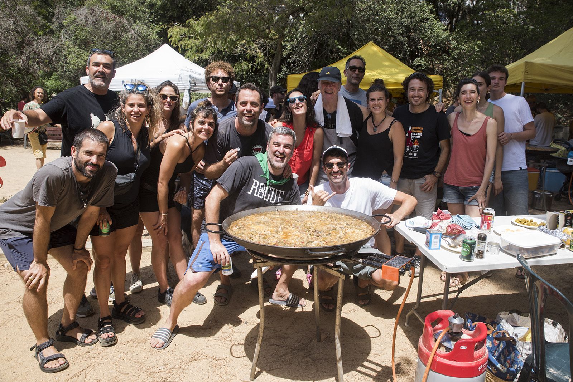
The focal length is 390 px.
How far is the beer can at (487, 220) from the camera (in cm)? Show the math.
Edge pixels: (488, 207), (486, 232)
True span ≈ 20.0 cm
Span in pixels = √((488 − 486)² + (232 − 207)²) = 25 px
Distance = focal length × true span ÷ span in pixels = 390 × 20.0 ÷ 25 = 312.0 cm
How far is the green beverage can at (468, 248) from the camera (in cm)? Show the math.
Edge pixels: (470, 236), (466, 261)
True span ≈ 16.8 cm
Span in pixels = √((470 − 466)² + (261 − 236)²) = 25 px
Distance = focal length × true span ÷ span in pixels = 390 × 16.8 ÷ 25 = 262.1 cm
